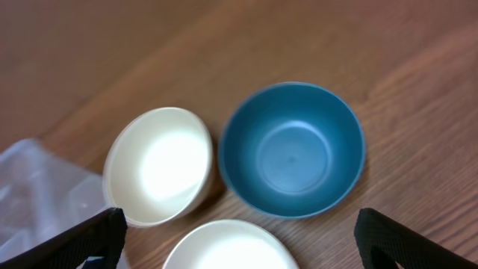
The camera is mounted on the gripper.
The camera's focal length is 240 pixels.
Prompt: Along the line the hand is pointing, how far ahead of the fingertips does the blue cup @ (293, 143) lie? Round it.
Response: around 24 cm

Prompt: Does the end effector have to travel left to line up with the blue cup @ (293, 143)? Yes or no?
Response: no

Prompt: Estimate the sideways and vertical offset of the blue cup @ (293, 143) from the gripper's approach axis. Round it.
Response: right 8 cm; down 9 cm

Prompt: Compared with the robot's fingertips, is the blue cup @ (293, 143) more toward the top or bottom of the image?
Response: top

